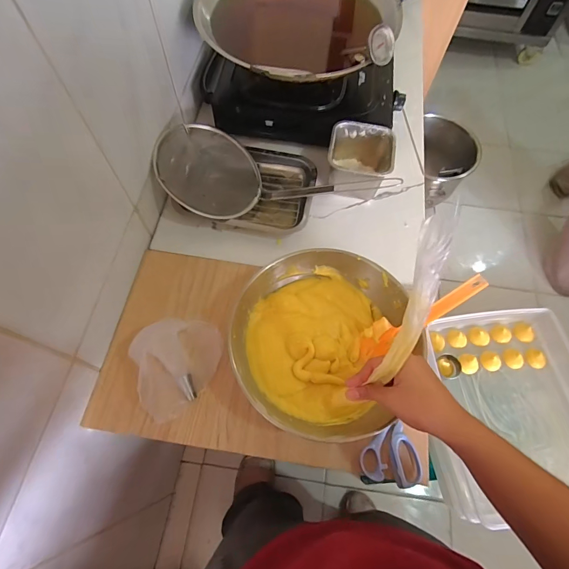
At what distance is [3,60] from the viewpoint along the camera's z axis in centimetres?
29.4

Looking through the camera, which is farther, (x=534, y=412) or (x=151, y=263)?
(x=534, y=412)

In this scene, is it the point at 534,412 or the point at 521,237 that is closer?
the point at 534,412

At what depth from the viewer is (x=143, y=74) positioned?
520mm

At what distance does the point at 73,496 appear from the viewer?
0.519 meters

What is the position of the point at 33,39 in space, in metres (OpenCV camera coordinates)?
(-0.234, -0.228, 0.320)

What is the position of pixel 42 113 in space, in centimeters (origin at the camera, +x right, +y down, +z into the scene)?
(-24.1, -17.0, 34.4)

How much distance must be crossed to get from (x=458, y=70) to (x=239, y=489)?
2.147 meters

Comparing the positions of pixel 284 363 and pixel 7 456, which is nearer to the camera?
pixel 7 456

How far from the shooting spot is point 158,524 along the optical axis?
0.997 m

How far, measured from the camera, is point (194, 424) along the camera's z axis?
0.504 meters

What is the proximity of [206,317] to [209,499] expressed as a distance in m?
0.804

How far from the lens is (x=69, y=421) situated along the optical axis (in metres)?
0.473

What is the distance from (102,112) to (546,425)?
0.922 metres

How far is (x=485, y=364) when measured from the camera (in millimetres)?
723

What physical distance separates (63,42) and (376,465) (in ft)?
2.059

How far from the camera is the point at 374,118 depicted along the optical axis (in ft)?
2.164

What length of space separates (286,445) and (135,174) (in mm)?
471

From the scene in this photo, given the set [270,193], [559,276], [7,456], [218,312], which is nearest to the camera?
[7,456]

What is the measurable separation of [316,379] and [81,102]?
45.0cm

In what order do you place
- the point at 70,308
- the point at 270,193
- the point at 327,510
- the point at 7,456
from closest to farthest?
the point at 7,456
the point at 70,308
the point at 270,193
the point at 327,510

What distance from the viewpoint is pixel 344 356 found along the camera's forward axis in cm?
51.5

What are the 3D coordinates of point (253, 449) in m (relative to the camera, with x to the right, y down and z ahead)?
(-0.044, 0.236, 0.494)
